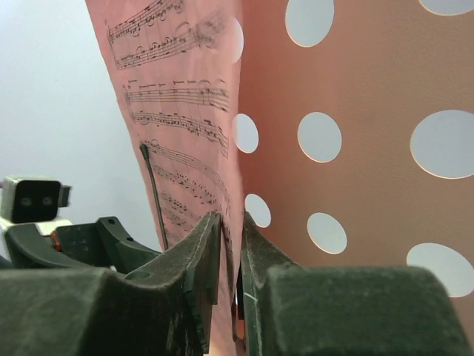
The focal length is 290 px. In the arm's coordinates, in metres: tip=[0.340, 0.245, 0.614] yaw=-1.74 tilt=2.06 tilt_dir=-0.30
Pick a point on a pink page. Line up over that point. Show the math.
Pink page: at (178, 112)
Going straight down, the gripper lands at: (227, 218)
Gap right in the image ≈ -0.012 m
Gap up in the image ≈ 0.017 m
Image right, in the arm's axes = (cos(yaw), sin(yaw)) = (cos(-1.74), sin(-1.74)) = (-0.168, -0.986)
Image up, in the arm's axes = (-sin(yaw), cos(yaw)) = (0.986, -0.168)
Move = gap right × image right + gap up × image up = -0.012 × (-0.168, -0.986) + 0.017 × (0.986, -0.168) = (0.019, 0.009) m
Target = tip + move = (0.340, 0.245) + (0.019, 0.009) = (0.359, 0.254) m
Distance to move = √(0.019² + 0.009²) = 0.021 m
Lined up to begin with (within 0.02 m)? 0.021 ≥ 0.02, so no
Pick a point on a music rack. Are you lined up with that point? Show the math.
Music rack: at (355, 179)
Going straight down, the gripper lands at: (227, 218)
Gap right in the image ≈ 0.056 m
Gap up in the image ≈ -0.031 m, ignoring height (the point only appears above the landing spot because of the viewpoint)
Image right, in the arm's axes = (cos(yaw), sin(yaw)) = (cos(-1.74), sin(-1.74)) = (-0.168, -0.986)
Image up, in the arm's axes = (-sin(yaw), cos(yaw)) = (0.986, -0.168)
Move = gap right × image right + gap up × image up = 0.056 × (-0.168, -0.986) + (-0.031) × (0.986, -0.168) = (-0.040, -0.050) m
Target = tip + move = (0.340, 0.245) + (-0.040, -0.050) = (0.300, 0.195) m
Distance to move = √((-0.040)² + (-0.050)²) = 0.064 m
Lined up (within 0.02 m)? 0.064 ≥ 0.02, so no
